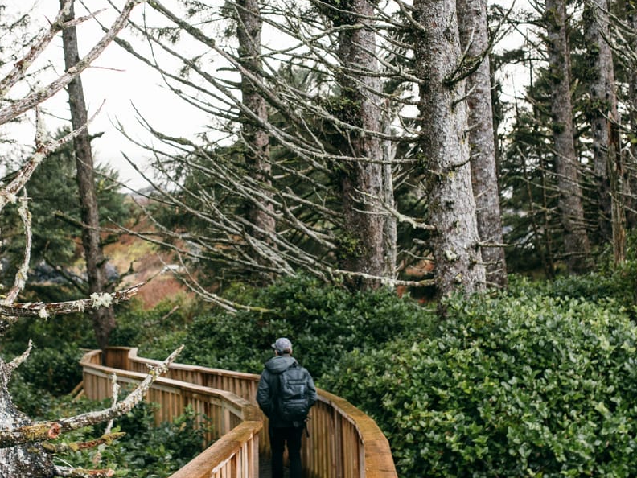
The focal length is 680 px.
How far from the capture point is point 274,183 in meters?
14.2

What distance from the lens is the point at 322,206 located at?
12218 millimetres

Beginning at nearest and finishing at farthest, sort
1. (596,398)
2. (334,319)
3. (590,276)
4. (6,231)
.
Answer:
(596,398) < (334,319) < (590,276) < (6,231)

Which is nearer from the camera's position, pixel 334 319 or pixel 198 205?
pixel 334 319

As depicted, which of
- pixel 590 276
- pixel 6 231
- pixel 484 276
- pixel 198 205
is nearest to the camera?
pixel 484 276

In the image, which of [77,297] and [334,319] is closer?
[334,319]

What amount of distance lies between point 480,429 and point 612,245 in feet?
25.0

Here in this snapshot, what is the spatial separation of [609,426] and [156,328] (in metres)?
15.4

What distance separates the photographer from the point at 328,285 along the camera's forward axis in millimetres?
11470

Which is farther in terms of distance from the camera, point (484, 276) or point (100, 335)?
point (100, 335)

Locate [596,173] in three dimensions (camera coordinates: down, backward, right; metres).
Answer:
(-1.41, -14.80, 5.90)

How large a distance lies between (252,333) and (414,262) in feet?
20.7

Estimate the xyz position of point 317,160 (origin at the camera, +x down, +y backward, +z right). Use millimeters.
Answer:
(-1327, -11483, -25)

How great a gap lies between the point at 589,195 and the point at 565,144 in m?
4.74

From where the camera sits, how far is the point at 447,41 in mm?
8238

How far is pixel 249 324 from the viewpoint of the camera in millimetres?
11805

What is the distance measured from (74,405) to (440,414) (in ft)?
22.3

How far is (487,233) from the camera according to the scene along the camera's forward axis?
1295cm

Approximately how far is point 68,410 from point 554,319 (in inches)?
290

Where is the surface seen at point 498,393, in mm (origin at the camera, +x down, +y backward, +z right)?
(1532, -6998, 1788)

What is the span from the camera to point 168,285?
33.6m

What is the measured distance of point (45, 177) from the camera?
72.4 feet

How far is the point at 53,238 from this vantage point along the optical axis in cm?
2037
